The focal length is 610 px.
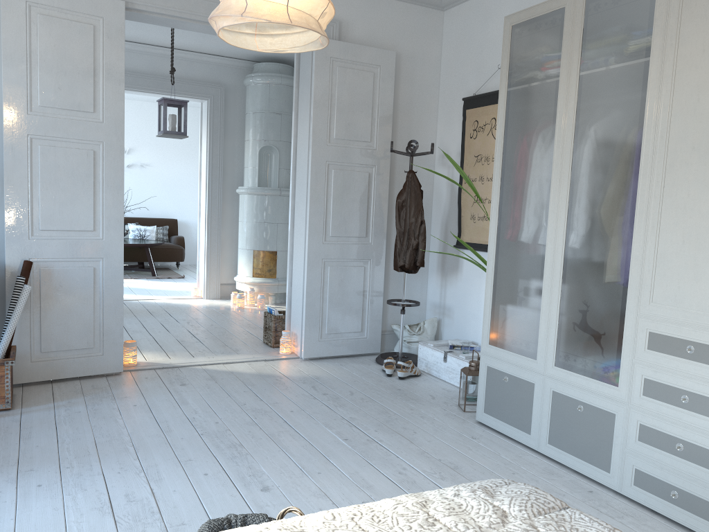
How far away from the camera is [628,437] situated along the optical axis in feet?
8.36

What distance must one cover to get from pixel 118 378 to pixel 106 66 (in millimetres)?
1946

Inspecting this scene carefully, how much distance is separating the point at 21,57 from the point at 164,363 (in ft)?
6.88

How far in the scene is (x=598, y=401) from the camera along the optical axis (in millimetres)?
2680

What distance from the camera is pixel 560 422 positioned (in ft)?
9.45

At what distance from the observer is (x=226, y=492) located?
8.05ft

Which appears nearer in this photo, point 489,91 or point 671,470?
point 671,470

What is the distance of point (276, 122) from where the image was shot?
22.7 feet

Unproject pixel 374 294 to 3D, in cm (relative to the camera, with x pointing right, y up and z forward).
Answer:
(16, -13, 482)

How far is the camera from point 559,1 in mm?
2857

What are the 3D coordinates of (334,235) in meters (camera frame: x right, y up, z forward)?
(-0.15, 0.31, 4.59)

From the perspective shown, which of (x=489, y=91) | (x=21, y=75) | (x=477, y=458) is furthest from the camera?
(x=489, y=91)

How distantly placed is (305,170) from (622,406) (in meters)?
2.81

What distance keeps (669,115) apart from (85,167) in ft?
10.4

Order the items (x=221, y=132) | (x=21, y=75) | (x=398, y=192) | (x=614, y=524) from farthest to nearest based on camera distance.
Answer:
1. (x=221, y=132)
2. (x=398, y=192)
3. (x=21, y=75)
4. (x=614, y=524)

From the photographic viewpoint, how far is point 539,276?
545 cm

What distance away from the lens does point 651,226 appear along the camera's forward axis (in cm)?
244

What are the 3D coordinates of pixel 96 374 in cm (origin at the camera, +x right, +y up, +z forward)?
(-165, -62, 392)

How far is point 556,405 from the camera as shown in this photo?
9.52 feet

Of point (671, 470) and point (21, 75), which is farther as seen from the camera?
point (21, 75)

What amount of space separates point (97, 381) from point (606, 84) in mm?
4499

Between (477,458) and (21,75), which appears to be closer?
(477,458)

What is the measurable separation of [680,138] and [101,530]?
2548 millimetres
